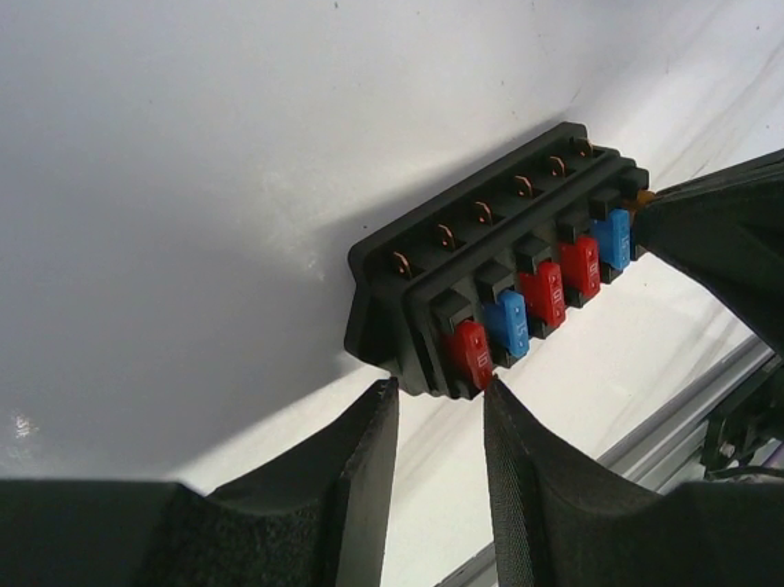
### How far to the side of the end effector does the red fuse at (542, 289) lie? No need to be exact.
3 cm right

### How far would the fingers have to move in a straight line to touch the small blue fuse at (505, 316)? No need to be exact.
3 cm

